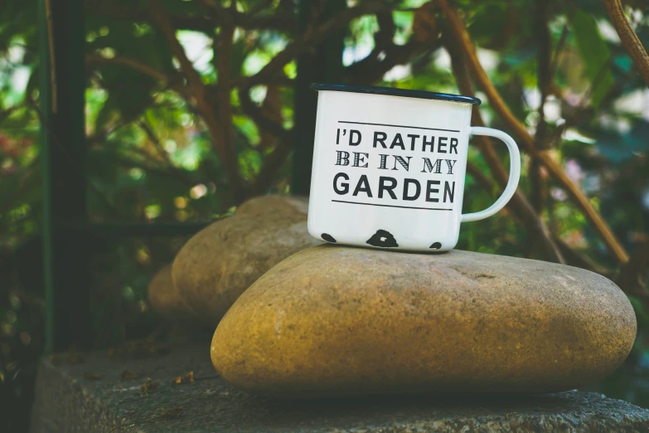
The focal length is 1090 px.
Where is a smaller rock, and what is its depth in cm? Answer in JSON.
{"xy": [239, 252], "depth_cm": 65.3}
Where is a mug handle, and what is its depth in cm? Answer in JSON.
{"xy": [511, 173], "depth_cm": 58.8}
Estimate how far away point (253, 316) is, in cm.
53.6
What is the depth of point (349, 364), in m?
0.530
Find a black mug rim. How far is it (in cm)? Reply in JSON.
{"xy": [396, 93], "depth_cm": 54.9}
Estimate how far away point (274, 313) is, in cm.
53.1
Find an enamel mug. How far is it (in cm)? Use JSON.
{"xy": [394, 167], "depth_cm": 55.3}
